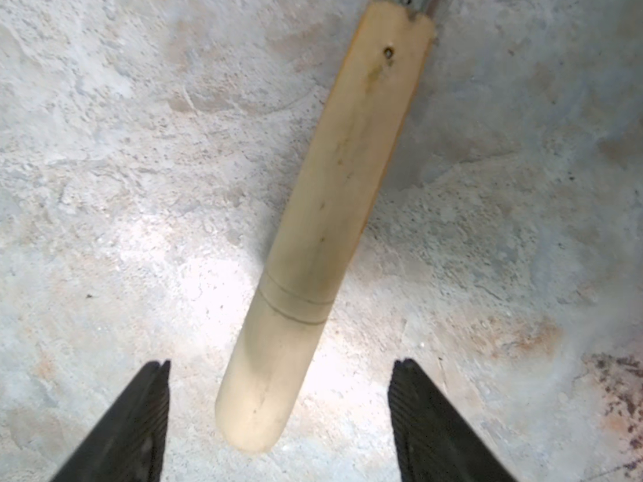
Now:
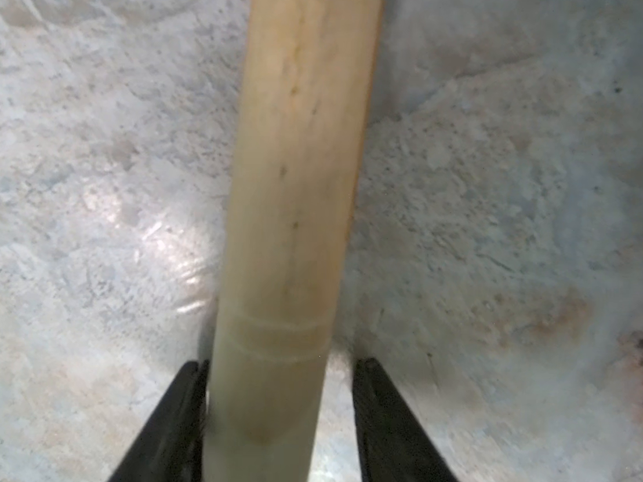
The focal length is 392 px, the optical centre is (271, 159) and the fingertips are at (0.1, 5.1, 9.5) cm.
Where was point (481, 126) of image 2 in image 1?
[478, 195]
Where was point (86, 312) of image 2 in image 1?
[194, 304]
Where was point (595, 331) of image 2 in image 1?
[564, 351]
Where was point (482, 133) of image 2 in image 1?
[478, 200]
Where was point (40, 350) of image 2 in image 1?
[158, 330]
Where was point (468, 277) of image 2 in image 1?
[469, 302]
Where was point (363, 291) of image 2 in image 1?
[393, 305]
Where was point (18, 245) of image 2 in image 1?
[155, 252]
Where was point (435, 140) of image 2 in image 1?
[446, 202]
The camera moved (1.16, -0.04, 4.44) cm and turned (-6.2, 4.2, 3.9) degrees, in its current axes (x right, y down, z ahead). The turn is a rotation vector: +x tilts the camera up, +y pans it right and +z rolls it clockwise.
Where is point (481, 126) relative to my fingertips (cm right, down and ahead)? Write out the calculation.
Same point in image 1: (478, 195)
Lens distortion: small
With the camera's turn undone = (478, 195) rotated by (6.2, -4.2, -3.9) degrees = (443, 139)
Disparity in x = 443 - 481 = -38 px
Pixels from centre = 443 - 271 = 172 px
Depth = (focal length * move right - pixels from centre * move ahead) / disparity = (392 * 1.16 - 172 * 4.44) / (-38) = (454.72 - 763.68) / (-38) = -308.96 / (-38) = 8.1 cm
Right of the camera = (x - centre x) * depth / focal length = (481 - 271) * 8.1 / 392 = 4.3 cm
Down from the camera = (y - centre y) * depth / focal length = (126 - 159) * 8.1 / 392 = -0.7 cm
Offset = (right, down, depth) - fingertips = (4.3, -0.7, 8.1) - (0.1, 5.1, 9.5) = (4.2, -5.8, -1.4) cm
Between the fingers? no
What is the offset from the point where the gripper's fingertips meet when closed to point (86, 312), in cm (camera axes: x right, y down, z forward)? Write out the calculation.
Same point in image 1: (194, 304)
Lens distortion: small
With the camera's turn undone = (194, 304) rotated by (6.2, -4.2, -3.9) degrees = (175, 265)
Disparity in x = 175 - 86 = 89 px
Pixels from centre = 175 - 271 = -96 px
Depth = (focal length * move right - pixels from centre * move ahead) / disparity = (392 * 1.16 - (-96) * 4.44) / 89 = (454.72 - (-426.24)) / 89 = 880.96 / 89 = 9.9 cm
Right of the camera: about -4.7 cm
Down from the camera: about 3.6 cm
Offset = (right, down, depth) - fingertips = (-4.7, 3.6, 9.9) - (0.1, 5.1, 9.5) = (-4.8, -1.5, 0.4) cm
Between the fingers? maybe
